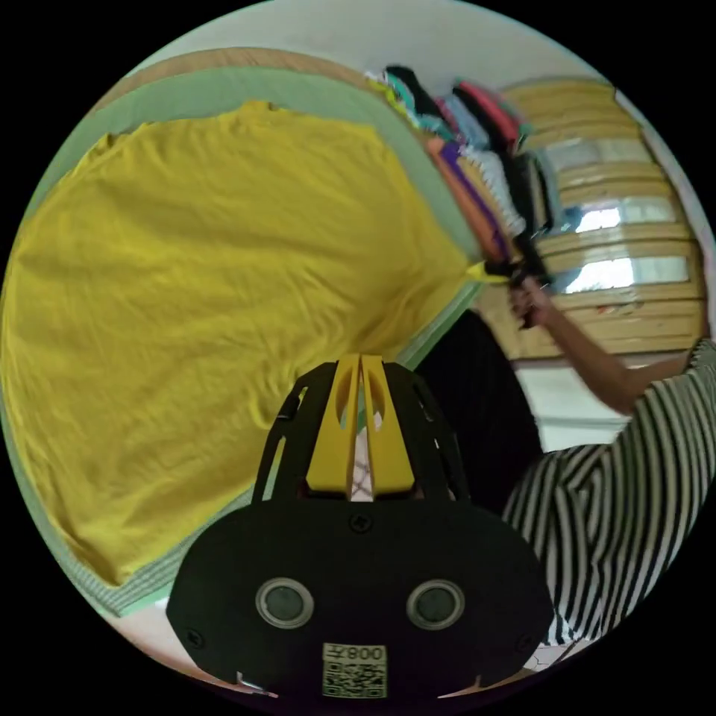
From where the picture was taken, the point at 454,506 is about 1.9 inches away.
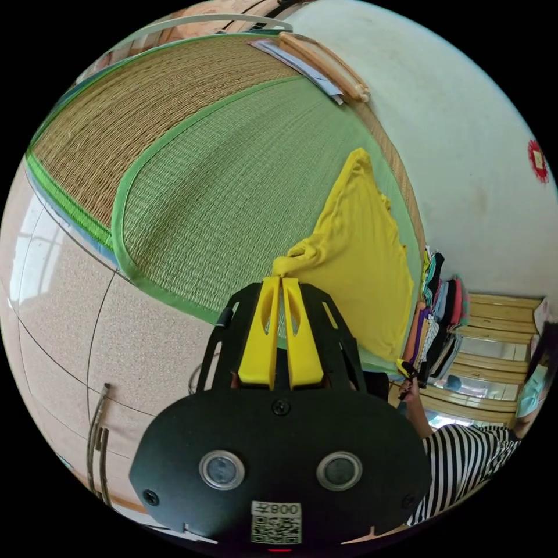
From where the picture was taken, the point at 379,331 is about 16.5 inches away.
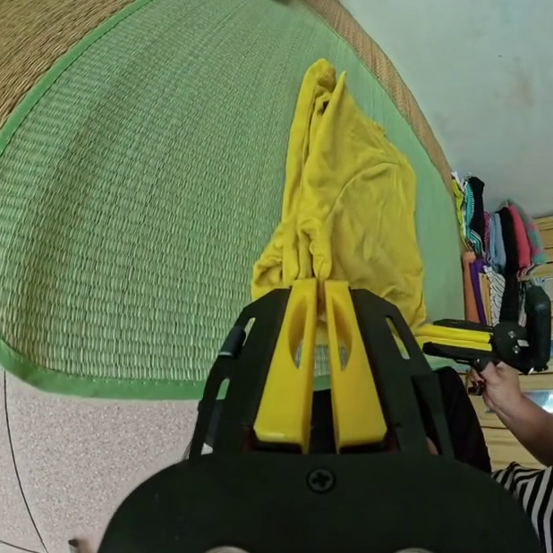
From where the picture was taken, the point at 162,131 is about 7.3 inches away.
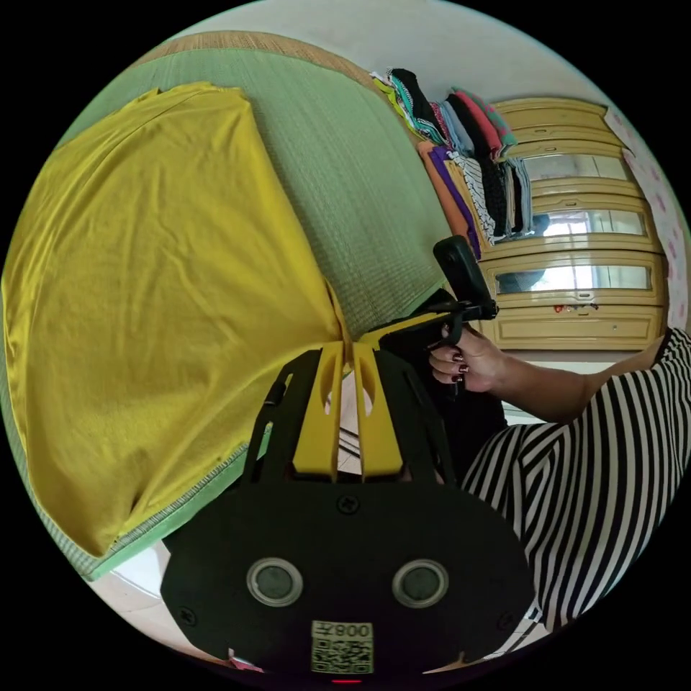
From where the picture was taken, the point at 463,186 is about 17.8 inches away.
